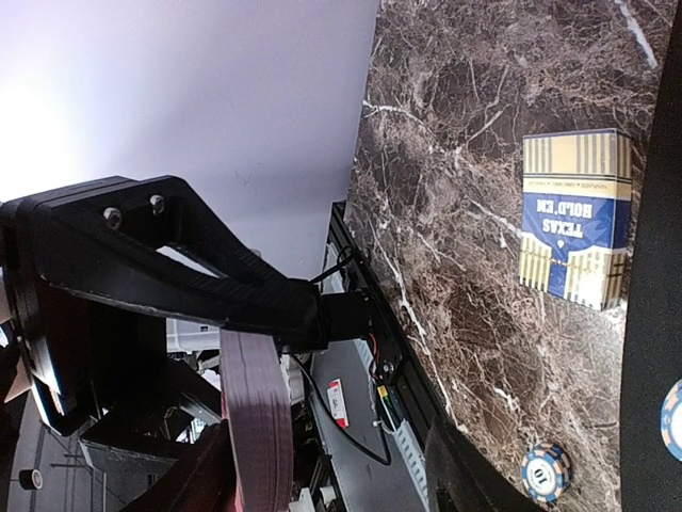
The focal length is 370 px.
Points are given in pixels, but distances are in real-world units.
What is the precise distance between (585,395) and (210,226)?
219 mm

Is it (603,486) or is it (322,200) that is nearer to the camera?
(603,486)

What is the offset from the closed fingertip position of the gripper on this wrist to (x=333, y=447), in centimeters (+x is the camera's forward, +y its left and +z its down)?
(61.7, -0.4, 35.6)

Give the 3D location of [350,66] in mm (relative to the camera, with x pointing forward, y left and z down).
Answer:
(474, -27, -271)

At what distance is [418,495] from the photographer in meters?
0.359

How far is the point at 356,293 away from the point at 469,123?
0.266 meters

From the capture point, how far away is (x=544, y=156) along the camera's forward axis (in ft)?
0.578

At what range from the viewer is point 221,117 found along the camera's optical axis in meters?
0.475

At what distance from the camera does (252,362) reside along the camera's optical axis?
0.270 feet

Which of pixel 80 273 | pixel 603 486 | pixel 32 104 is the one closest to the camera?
pixel 80 273

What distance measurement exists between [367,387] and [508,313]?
0.313m

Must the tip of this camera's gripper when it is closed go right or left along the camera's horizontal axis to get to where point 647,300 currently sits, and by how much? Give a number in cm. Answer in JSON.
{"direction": "right", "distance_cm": 15.6}

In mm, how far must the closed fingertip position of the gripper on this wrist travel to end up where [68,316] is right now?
92

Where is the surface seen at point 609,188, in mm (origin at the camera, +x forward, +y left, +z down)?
(138, -133, -33)

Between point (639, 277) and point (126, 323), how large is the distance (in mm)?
238

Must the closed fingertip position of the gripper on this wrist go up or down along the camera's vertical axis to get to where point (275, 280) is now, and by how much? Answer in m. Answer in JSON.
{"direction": "up", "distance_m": 0.045}

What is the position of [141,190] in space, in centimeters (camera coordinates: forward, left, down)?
(10.8, 6.2, -2.2)

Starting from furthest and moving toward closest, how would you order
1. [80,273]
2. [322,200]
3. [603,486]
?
1. [322,200]
2. [603,486]
3. [80,273]

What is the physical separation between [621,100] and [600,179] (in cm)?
4.8

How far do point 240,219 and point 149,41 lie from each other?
319 millimetres

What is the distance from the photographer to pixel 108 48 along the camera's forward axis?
1.194 feet

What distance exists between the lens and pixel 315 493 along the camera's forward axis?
822 mm

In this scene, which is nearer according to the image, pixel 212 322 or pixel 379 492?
pixel 212 322

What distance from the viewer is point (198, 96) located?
0.446 metres

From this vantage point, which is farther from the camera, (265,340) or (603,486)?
(603,486)

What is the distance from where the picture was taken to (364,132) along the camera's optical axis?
0.469m

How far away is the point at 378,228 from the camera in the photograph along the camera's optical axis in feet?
1.482
